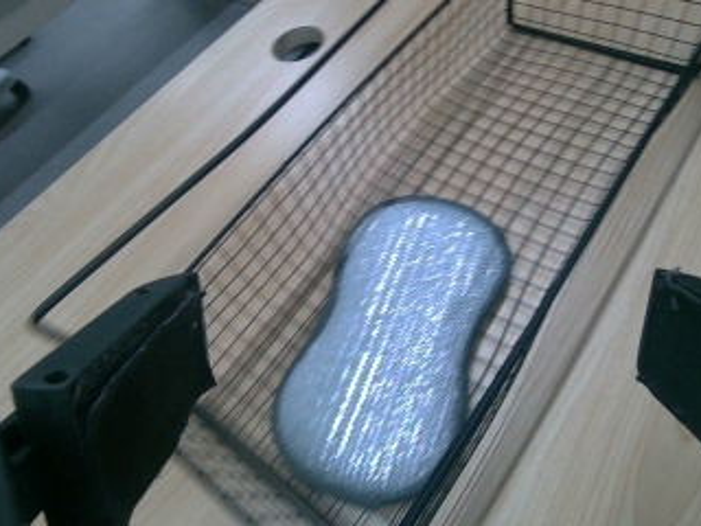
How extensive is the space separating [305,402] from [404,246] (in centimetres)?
10.0

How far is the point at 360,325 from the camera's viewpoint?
0.254 meters

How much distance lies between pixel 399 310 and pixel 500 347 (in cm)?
5.7

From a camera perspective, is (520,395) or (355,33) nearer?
(520,395)

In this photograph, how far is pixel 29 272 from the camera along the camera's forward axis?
359 mm

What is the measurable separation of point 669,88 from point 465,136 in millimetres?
138

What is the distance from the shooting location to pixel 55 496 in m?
0.061

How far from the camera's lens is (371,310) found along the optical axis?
0.257 metres

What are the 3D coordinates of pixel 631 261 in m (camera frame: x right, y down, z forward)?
(0.156, -0.001, 0.255)

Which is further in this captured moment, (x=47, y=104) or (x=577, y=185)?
(x=47, y=104)

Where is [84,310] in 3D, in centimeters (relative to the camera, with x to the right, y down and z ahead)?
(-18.1, 3.2, 32.9)

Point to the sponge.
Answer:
[397,338]

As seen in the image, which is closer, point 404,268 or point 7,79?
point 404,268

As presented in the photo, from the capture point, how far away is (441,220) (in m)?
0.274

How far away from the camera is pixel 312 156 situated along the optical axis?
13.53 inches

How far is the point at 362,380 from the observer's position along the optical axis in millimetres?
240

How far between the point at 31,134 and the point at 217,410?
1.548 m

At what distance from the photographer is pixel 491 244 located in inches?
10.37
